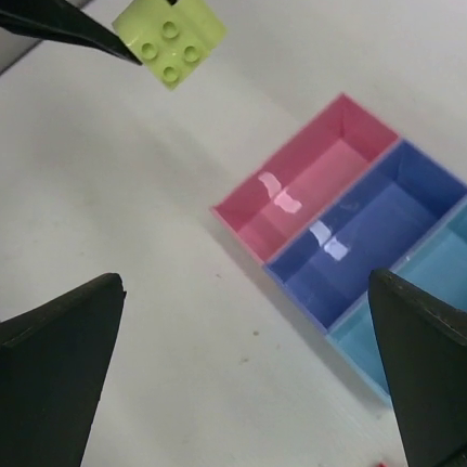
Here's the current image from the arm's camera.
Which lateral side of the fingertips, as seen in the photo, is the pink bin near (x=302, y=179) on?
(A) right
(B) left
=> (A) right
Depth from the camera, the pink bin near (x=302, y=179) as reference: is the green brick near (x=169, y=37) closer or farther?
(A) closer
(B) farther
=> (A) closer
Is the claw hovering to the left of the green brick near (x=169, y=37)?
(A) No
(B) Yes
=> (A) No
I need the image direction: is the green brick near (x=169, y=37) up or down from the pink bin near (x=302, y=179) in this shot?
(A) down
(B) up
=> (B) up
